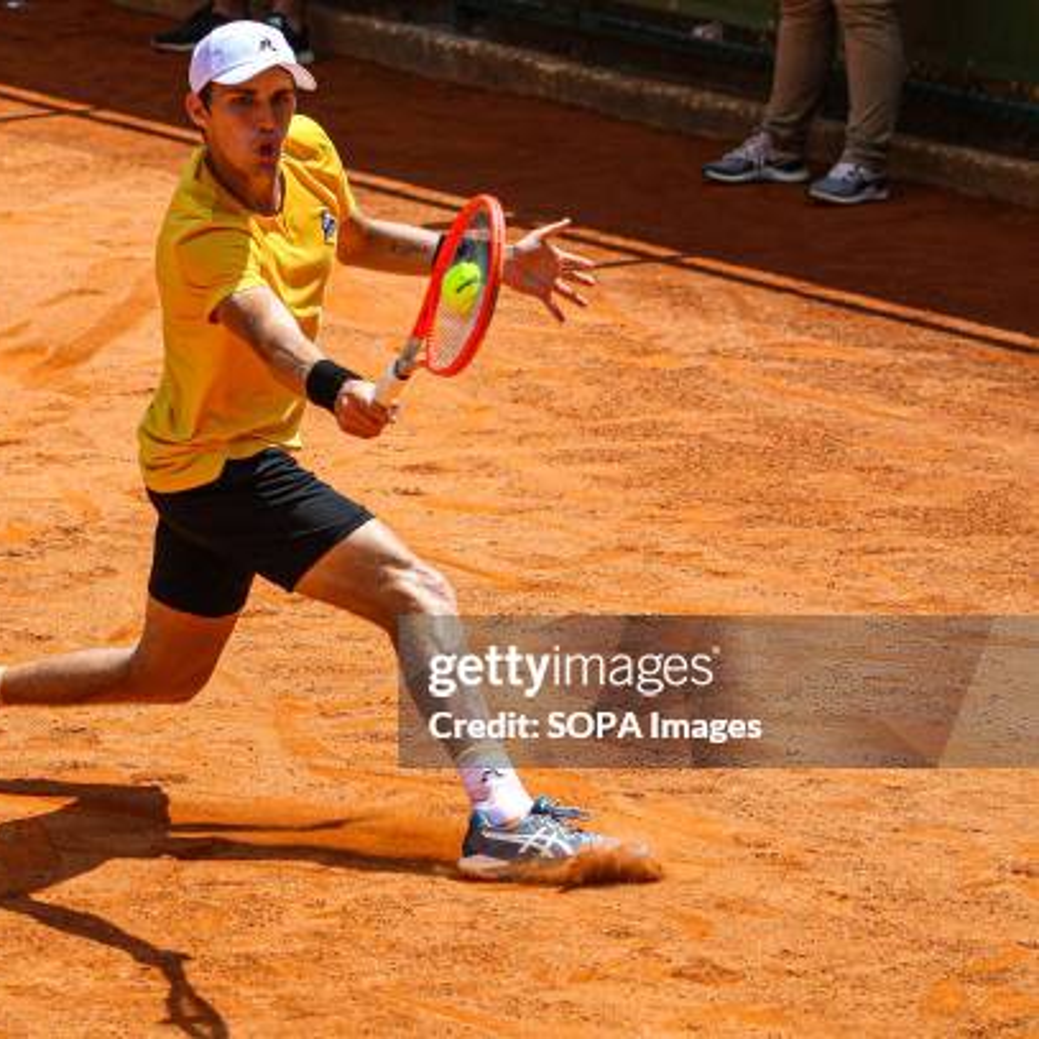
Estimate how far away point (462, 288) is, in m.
12.70
